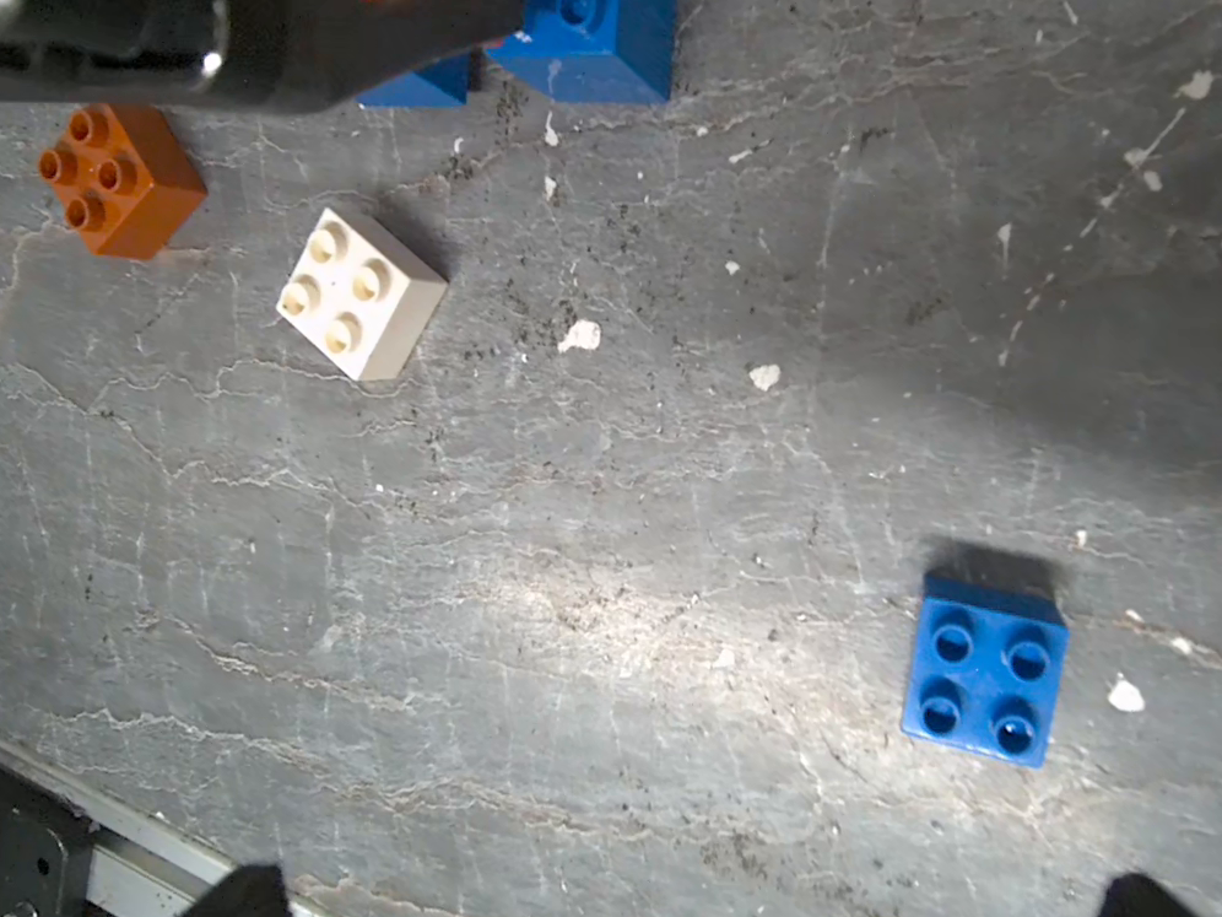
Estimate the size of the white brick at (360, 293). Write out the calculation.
True span: about 3.4 cm
Opposite edges: (326, 355), (392, 236)
Apparent span = sqrt((392 - 326)^2 + (355 - 236)^2) = 136 px
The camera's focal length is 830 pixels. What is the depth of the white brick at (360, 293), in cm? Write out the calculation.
Distance = focal length * true span / apparent span = 830 * 3.4 / 136 = 20.8 cm
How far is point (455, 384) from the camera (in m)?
0.236
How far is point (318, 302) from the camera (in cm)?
22.2
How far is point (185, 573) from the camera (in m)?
0.269
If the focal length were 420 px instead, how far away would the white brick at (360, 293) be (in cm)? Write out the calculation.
Distance = focal length * true span / apparent span = 420 * 3.4 / 136 = 10.5 cm
